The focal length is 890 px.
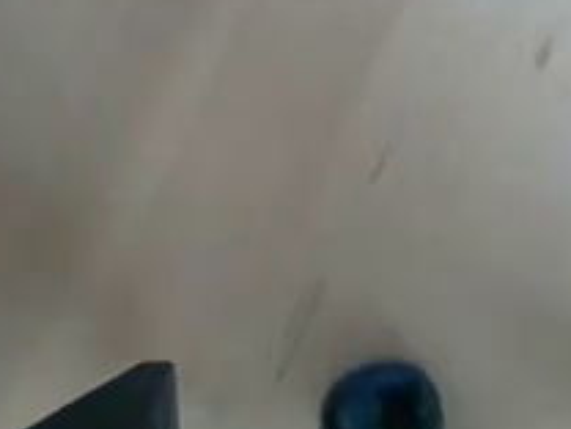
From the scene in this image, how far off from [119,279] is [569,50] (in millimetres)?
67

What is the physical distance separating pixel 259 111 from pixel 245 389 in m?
0.039

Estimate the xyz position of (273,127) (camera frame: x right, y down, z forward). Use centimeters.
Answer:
(-0.1, -1.1, 11.8)

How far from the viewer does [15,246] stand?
0.122 meters

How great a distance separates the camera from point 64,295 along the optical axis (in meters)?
0.123

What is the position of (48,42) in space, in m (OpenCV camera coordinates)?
(-0.031, -0.022, 0.117)

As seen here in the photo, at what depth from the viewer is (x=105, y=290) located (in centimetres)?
12.3

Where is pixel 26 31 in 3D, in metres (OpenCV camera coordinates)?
(-0.033, -0.023, 0.117)

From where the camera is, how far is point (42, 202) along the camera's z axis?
0.121 metres

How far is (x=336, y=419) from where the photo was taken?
0.403 feet

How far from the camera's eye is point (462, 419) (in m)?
0.124

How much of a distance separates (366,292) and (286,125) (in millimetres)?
25

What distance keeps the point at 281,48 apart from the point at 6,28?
0.117 feet

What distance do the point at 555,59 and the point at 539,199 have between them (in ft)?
0.061

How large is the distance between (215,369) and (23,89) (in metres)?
0.046

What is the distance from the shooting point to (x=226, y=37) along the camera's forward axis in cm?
11.6

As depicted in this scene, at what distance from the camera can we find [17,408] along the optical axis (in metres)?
0.127

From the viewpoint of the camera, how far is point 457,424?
124 millimetres
